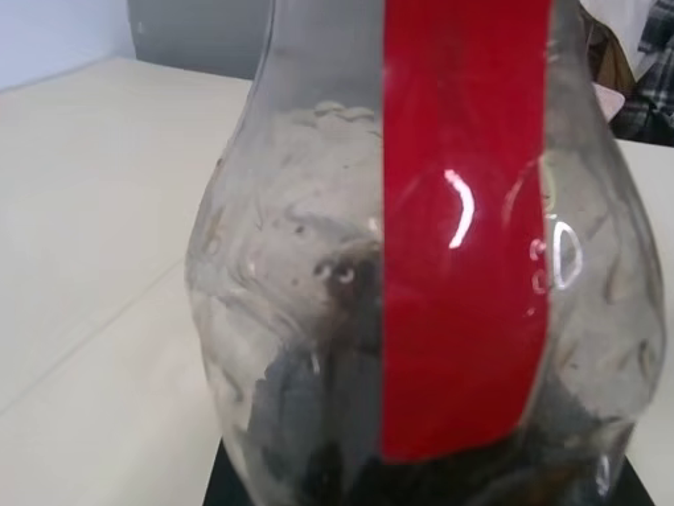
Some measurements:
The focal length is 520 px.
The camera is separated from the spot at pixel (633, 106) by 1.202 metres.
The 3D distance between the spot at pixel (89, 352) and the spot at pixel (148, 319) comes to 0.037 metres.
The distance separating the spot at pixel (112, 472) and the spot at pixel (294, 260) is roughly 0.143 metres.
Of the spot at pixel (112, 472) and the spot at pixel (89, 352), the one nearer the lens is the spot at pixel (112, 472).
